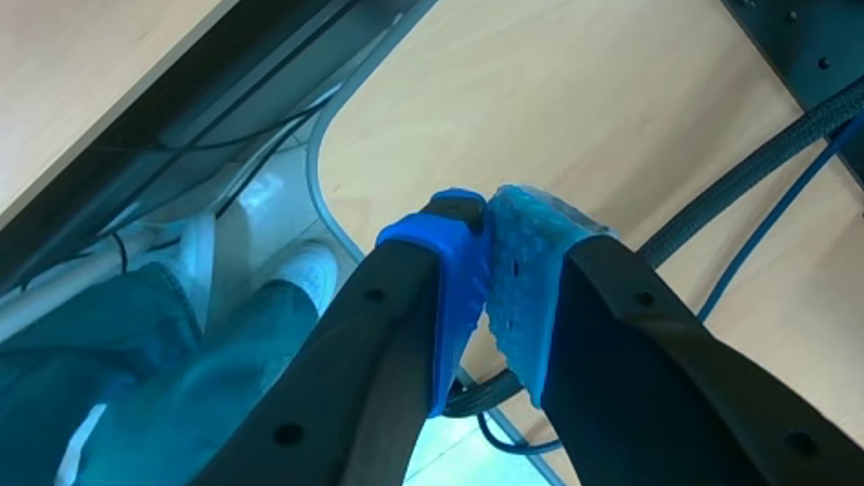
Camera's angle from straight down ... 18°
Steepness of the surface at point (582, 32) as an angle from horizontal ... 0°
